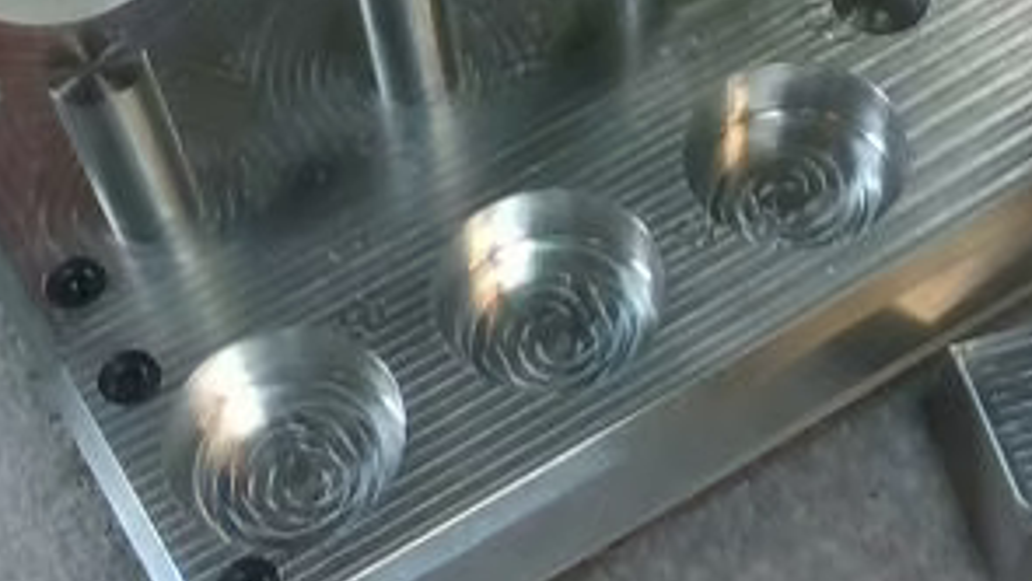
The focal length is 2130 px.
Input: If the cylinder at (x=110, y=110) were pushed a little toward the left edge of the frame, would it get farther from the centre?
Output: Yes
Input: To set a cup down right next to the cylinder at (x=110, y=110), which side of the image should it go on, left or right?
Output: Left
